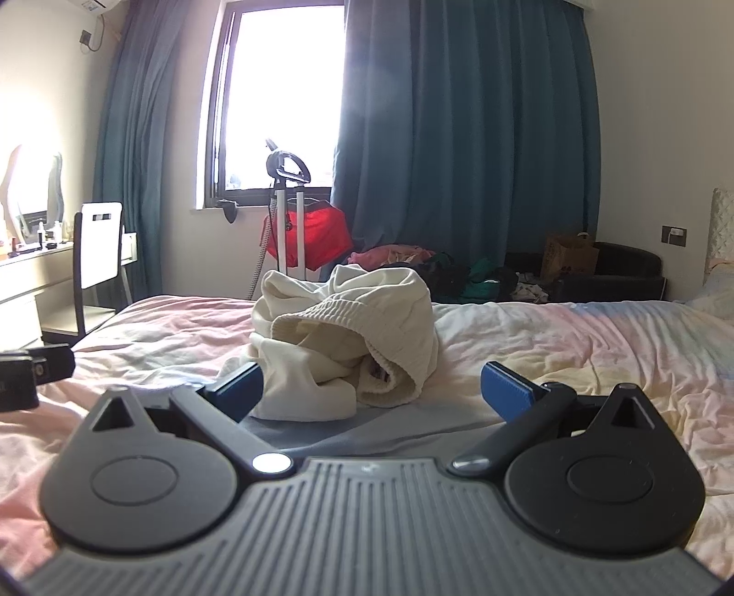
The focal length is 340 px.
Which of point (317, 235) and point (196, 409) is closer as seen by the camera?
point (196, 409)

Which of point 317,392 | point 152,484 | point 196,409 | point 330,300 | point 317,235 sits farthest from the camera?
point 317,235

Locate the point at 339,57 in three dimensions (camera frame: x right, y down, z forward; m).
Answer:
(-0.205, -1.340, 1.685)

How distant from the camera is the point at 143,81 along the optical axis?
144.2cm

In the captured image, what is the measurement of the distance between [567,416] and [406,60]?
6.355 ft

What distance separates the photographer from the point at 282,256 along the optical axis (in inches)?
49.74

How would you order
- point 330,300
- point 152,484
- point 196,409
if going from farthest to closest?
1. point 330,300
2. point 196,409
3. point 152,484

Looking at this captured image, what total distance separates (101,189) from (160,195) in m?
0.446

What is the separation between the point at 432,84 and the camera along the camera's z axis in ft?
5.230

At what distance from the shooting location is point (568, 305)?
779mm

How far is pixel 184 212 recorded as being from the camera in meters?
1.755

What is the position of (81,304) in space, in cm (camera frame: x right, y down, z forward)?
(-121.4, 8.2, 102.6)

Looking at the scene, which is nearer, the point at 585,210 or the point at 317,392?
the point at 317,392

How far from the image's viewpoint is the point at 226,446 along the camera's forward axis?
0.198ft

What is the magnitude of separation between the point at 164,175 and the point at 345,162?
1.120 metres

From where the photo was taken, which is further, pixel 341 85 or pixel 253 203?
pixel 253 203

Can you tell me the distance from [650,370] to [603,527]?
0.644m

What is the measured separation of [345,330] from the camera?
0.403m

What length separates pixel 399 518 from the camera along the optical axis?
43 millimetres

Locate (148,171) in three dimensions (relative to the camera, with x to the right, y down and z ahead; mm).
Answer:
(-1329, -667, 1605)

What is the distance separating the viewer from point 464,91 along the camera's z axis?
63.39 inches

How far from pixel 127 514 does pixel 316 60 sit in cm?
217.0

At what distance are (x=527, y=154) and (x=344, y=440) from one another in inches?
73.88
